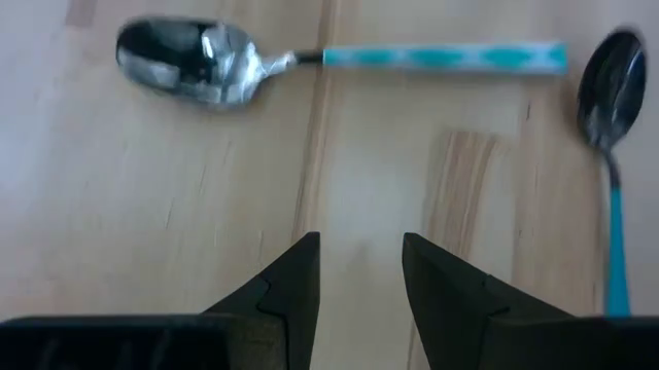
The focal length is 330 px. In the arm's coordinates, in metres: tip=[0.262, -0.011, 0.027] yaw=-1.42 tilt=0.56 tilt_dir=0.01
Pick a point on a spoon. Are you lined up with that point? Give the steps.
Spoon: at (612, 88)
Where the gripper would land: (348, 249)
Gap right in the picture ≈ 0.122 m
Gap up in the picture ≈ 0.073 m
Picture right, in the arm's axes = (cos(yaw), sin(yaw)) = (cos(-1.42), sin(-1.42)) = (0.150, -0.989)
Picture up, in the arm's axes = (-sin(yaw), cos(yaw)) = (0.989, 0.150)
Move = gap right · picture right + gap up · picture up = 0.122 · (0.150, -0.989) + 0.073 · (0.989, 0.150) = (0.090, -0.110) m
New position = tip + move = (0.262, -0.011) + (0.090, -0.110) = (0.352, -0.121) m
Length of the move = √(0.090² + (-0.110)²) = 0.142 m
Lined up (within 0.02 m)? 0.142 ≥ 0.02, so no
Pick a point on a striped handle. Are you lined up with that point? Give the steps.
Striped handle: at (539, 58)
Where the gripper would land: (348, 249)
Gap right in the picture ≈ 0.089 m
Gap up in the picture ≈ 0.090 m
Picture right, in the arm's axes = (cos(yaw), sin(yaw)) = (cos(-1.42), sin(-1.42)) = (0.150, -0.989)
Picture up, in the arm's axes = (-sin(yaw), cos(yaw)) = (0.989, 0.150)
Move = gap right · picture right + gap up · picture up = 0.089 · (0.150, -0.989) + 0.090 · (0.989, 0.150) = (0.102, -0.075) m
New position = tip + move = (0.262, -0.011) + (0.102, -0.075) = (0.364, -0.086) m
Length of the move = √(0.102² + (-0.075)²) = 0.127 m
Lined up (within 0.02 m)? 0.127 ≥ 0.02, so no
